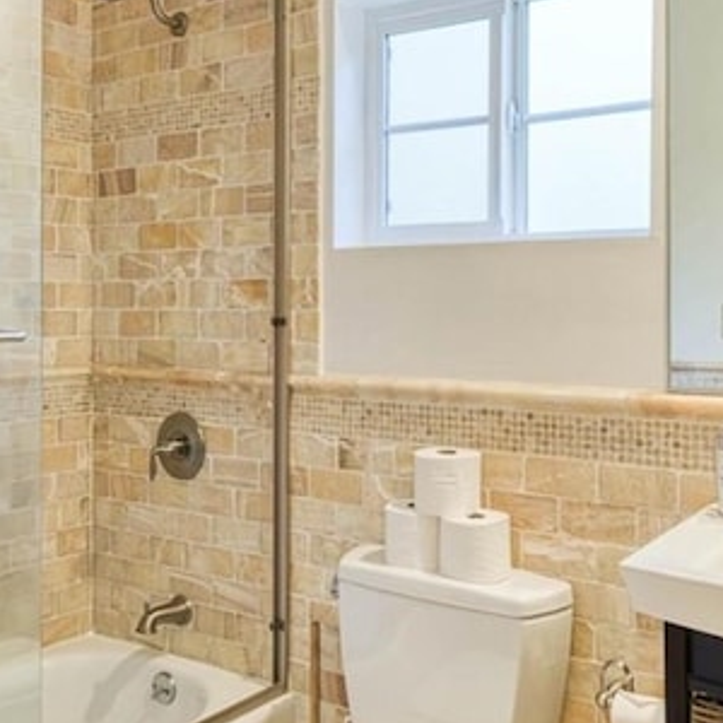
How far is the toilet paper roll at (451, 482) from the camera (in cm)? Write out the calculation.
Opposite edges: (447, 446), (447, 517)
Actual size ≈ 14.0 cm
Size in pixels = 517 - 446 = 71 px
Focal length ≈ 970 px
Distance from the camera = focal length · actual size / size in pixels = 970 · 14.0 / 71 = 191.3 cm
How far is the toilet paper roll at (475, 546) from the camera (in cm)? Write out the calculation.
Opposite edges: (438, 546), (511, 546)
Actual size ≈ 13.8 cm
Size in pixels = 511 - 438 = 73 px
Distance from the camera = focal length · actual size / size in pixels = 970 · 13.8 / 73 = 183.4 cm
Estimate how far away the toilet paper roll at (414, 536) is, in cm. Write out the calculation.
Opposite edges: (410, 501), (411, 569)
Actual size ≈ 13.5 cm
Size in pixels = √((411 - 410)² + (569 - 501)²) = 68 px
Distance from the camera = focal length · actual size / size in pixels = 970 · 13.5 / 68 = 192.6 cm
